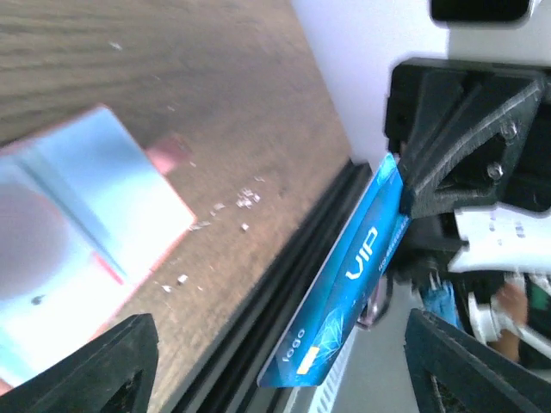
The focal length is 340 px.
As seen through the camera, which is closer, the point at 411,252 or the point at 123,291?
the point at 123,291

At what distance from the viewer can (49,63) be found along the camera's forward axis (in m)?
0.206

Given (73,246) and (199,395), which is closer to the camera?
(73,246)

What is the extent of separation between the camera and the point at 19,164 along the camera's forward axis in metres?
0.168

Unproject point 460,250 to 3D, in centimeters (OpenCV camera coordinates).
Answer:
(19.7, 4.5, 36.4)

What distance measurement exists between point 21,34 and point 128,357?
21.8 centimetres

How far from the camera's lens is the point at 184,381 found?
226mm

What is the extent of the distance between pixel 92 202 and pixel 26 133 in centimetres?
5.1

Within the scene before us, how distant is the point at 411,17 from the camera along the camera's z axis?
1.893 feet

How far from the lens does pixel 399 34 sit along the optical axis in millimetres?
595

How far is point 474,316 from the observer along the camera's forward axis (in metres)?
1.233

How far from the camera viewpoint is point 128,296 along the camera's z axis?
198 millimetres

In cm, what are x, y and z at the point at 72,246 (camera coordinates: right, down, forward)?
(-11.0, 2.0, 17.9)

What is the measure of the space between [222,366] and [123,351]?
8.15 inches

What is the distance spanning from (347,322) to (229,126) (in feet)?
0.876

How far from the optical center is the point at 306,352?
11.0 centimetres

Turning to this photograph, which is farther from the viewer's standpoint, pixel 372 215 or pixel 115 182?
pixel 115 182

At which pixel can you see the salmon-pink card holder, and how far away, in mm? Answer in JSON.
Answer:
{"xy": [78, 232], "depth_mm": 183}
